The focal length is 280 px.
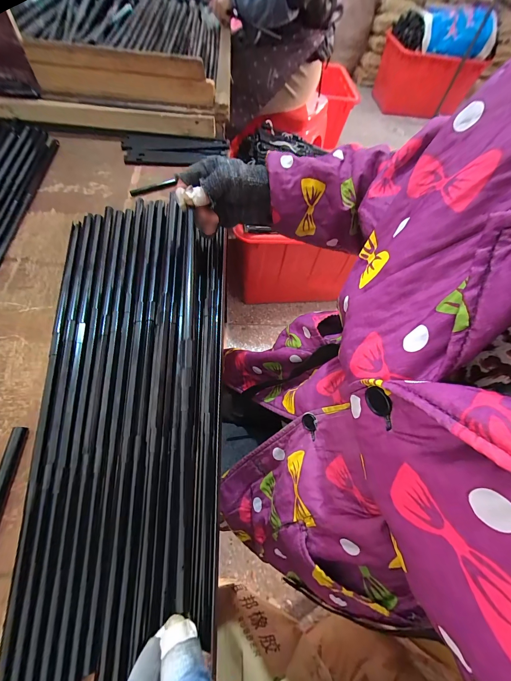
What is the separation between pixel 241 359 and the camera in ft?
1.434

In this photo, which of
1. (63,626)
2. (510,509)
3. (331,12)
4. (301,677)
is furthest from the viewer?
(331,12)

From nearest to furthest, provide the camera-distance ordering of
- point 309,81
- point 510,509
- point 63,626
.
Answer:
point 510,509
point 63,626
point 309,81

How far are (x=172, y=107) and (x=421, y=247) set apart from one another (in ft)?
1.968

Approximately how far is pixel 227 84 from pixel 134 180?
48.2 centimetres

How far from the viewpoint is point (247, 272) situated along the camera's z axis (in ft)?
3.288

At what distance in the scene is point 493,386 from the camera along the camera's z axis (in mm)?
155

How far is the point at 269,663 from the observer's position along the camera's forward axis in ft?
1.415

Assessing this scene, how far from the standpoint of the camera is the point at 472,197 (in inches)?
6.27

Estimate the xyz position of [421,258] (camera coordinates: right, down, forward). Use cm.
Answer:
(10.8, -5.3, 17.9)

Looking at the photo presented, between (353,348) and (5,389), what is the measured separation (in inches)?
13.91

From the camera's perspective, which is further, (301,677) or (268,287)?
(268,287)

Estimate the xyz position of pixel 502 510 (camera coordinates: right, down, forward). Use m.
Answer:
(0.102, 0.070, 0.113)

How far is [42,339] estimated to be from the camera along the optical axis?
32.4 centimetres

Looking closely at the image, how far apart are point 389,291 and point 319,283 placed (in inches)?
37.28

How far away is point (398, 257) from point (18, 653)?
0.391 metres

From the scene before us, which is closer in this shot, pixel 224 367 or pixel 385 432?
pixel 385 432

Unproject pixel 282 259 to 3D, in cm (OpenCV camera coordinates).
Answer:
(9.4, -28.5, 96.5)

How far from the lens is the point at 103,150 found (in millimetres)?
529

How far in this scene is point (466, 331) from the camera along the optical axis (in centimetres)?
13.5

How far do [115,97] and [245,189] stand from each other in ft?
1.412

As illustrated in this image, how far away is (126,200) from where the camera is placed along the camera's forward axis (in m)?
0.469

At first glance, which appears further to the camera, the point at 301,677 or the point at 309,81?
the point at 309,81
